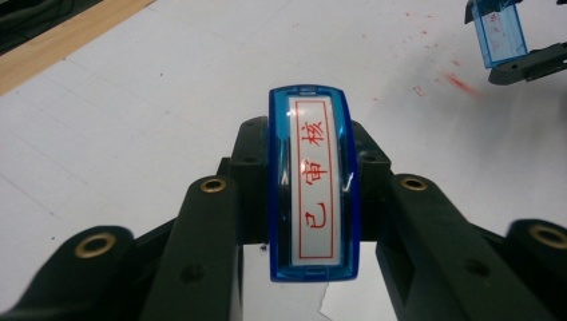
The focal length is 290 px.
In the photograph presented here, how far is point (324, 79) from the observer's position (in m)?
0.29

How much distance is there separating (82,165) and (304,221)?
0.23 meters

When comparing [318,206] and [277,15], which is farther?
[277,15]

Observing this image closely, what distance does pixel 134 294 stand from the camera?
0.06m

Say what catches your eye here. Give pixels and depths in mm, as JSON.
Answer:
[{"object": "stamp", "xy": [312, 181], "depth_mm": 82}]

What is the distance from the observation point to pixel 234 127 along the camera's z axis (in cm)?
25.9

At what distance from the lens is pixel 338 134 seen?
8.6 centimetres

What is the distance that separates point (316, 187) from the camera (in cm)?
8.2

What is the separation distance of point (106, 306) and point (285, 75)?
0.897 ft

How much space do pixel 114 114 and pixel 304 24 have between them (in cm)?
23.1

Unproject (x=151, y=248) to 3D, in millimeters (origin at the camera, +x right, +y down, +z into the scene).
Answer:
(-32, 21, 70)

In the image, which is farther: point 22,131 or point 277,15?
point 277,15

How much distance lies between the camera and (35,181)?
0.23 metres

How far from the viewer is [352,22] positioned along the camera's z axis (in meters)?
0.35

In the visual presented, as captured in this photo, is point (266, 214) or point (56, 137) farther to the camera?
point (56, 137)

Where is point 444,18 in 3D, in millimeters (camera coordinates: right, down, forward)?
(197, -175, 354)

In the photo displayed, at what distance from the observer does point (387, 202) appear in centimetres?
8.0
